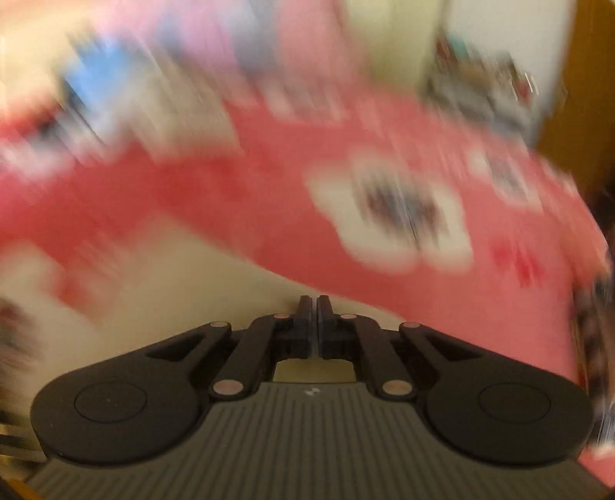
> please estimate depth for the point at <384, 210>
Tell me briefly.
Maybe 361 millimetres.
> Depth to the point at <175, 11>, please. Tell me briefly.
Depth: 579 millimetres.
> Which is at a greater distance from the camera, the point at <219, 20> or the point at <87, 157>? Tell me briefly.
The point at <219, 20> is more distant.
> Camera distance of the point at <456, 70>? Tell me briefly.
Around 1535 millimetres.
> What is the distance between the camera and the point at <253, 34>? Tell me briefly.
664 millimetres.
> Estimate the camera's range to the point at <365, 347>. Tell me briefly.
Depth: 72 millimetres.
